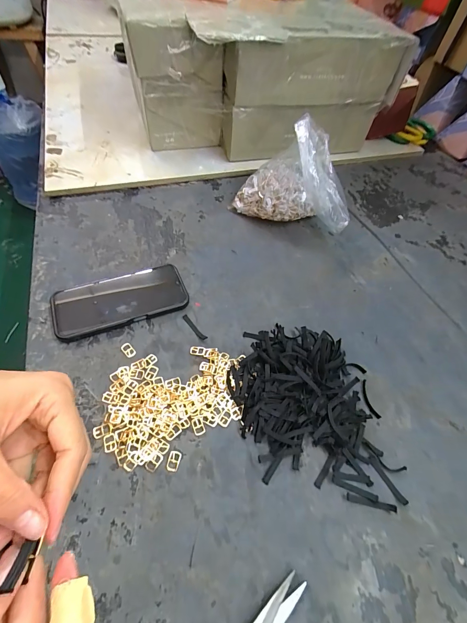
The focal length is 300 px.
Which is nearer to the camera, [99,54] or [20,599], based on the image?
[20,599]

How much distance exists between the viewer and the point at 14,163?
1343 millimetres

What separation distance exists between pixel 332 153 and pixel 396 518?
642mm

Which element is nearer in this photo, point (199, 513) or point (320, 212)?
point (199, 513)

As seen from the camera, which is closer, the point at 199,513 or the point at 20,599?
the point at 20,599

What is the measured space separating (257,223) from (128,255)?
0.222 metres

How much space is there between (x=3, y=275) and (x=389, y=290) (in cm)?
151.1

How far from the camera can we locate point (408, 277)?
48.1cm

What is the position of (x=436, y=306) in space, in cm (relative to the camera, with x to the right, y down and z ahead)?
(30.7, -0.8, 45.1)

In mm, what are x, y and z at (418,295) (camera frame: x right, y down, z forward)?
(285, -25, 460)

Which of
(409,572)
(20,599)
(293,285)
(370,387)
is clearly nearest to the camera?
(20,599)

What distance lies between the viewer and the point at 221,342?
1.259ft

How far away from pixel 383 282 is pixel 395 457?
25.7 cm

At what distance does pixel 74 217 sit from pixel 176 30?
32.4cm

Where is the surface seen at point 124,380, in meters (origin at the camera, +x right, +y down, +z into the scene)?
(-0.125, 0.079, 0.341)

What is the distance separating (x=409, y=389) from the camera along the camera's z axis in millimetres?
373

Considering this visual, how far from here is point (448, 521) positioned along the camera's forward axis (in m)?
0.292

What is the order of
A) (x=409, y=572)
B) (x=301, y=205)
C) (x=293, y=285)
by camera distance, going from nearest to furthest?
(x=409, y=572), (x=293, y=285), (x=301, y=205)

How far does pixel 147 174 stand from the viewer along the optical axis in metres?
0.546

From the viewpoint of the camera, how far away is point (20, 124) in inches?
49.00

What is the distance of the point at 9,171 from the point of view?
1.424 m

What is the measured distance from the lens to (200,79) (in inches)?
20.36

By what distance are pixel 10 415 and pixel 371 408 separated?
342mm
